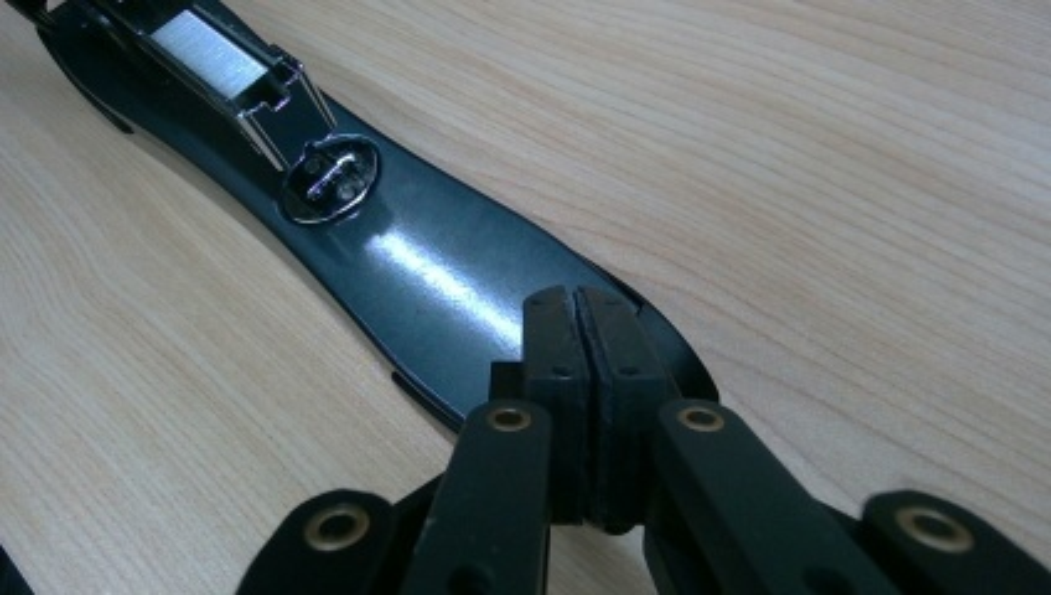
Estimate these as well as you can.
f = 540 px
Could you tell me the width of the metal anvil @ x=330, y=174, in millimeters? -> 22 mm
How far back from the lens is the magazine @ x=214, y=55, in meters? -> 0.124 m
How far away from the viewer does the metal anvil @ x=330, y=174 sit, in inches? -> 5.5 in
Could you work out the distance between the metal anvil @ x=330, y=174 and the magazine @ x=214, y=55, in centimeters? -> 3.6 cm
